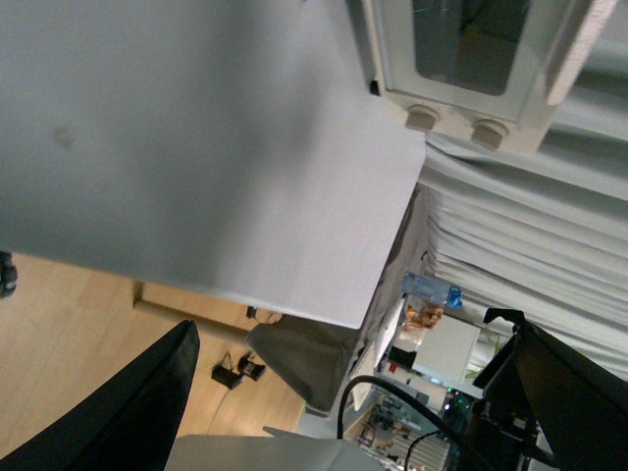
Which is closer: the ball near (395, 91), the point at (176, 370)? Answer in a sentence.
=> I don't see a ball.
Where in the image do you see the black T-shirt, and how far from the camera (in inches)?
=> I can't see the black T-shirt here.
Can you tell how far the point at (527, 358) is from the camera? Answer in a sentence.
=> It's 3.7 inches away.
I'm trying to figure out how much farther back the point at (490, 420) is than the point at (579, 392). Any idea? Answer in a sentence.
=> It's 10.2 inches farther away.
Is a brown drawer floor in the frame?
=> No
